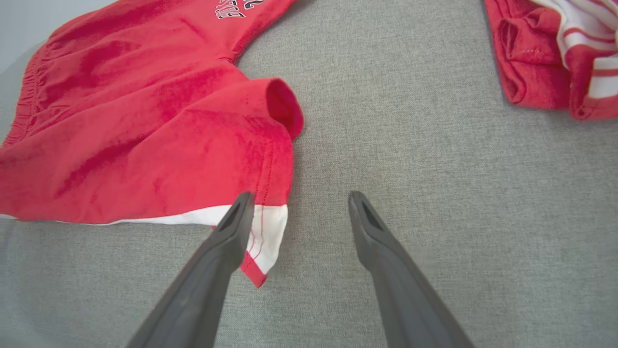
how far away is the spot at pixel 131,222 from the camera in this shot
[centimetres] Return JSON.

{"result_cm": 17.0}

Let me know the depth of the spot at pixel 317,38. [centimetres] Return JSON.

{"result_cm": 19.2}

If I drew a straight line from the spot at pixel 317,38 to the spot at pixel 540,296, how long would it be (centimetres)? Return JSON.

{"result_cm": 21.8}

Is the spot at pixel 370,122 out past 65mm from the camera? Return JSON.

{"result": true}

